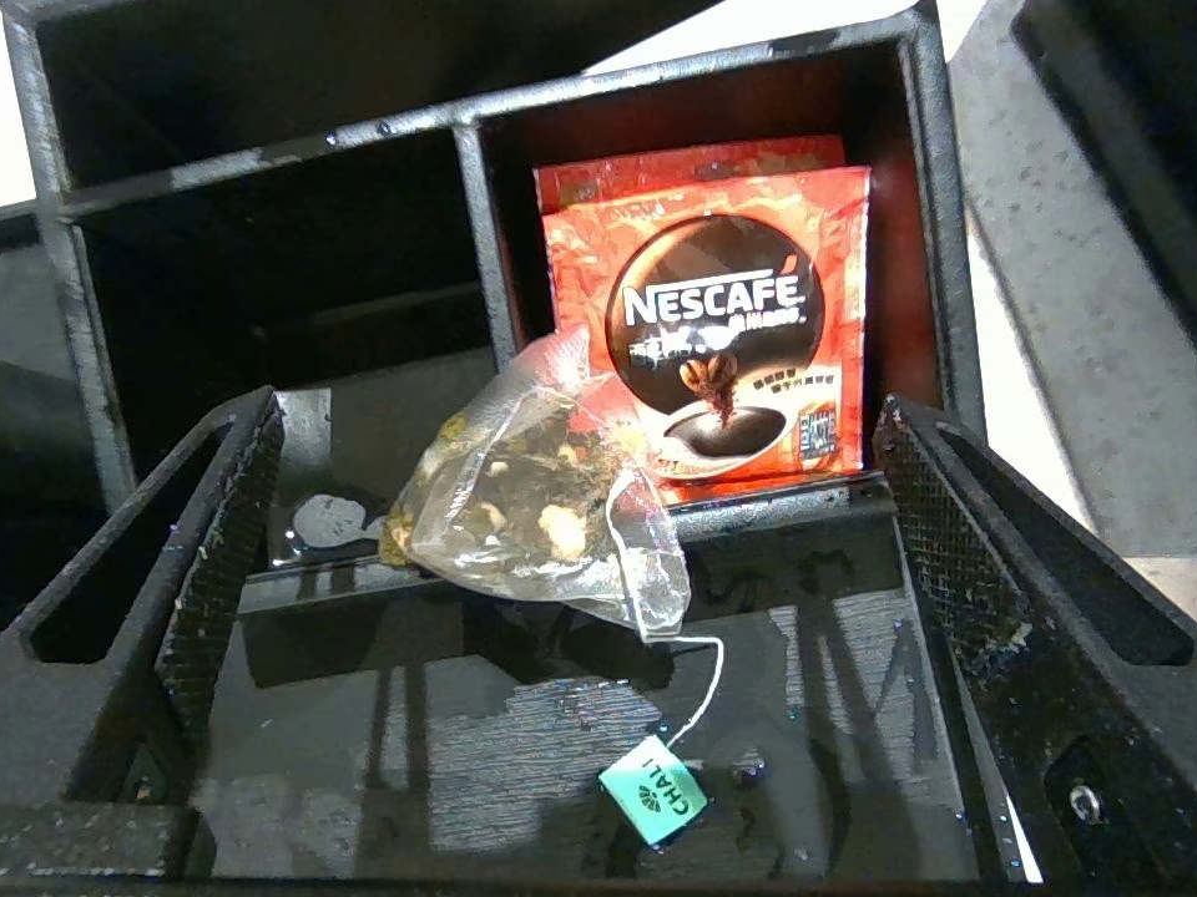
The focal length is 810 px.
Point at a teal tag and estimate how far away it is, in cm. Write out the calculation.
Location: (652, 790)
Edges: (626, 754), (683, 827)
Span in the image = √((683 − 626)² + (827 − 754)²) = 93 px
Real span ≈ 2.1 cm
Distance from the camera = focal length × real span / span in the image = 810 × 2.1 / 93 = 18.3 cm
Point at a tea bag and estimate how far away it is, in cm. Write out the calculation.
Location: (540, 500)
Edges: (527, 601), (591, 370)
Span in the image = √((591 − 527)² + (601 − 370)²) = 240 px
Real span ≈ 4.0 cm
Distance from the camera = focal length × real span / span in the image = 810 × 4.0 / 240 = 13.5 cm
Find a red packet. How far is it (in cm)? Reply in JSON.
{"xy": [713, 312], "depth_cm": 16.6}
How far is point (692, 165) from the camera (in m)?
0.161
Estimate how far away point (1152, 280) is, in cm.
19.8
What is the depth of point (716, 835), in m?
0.191
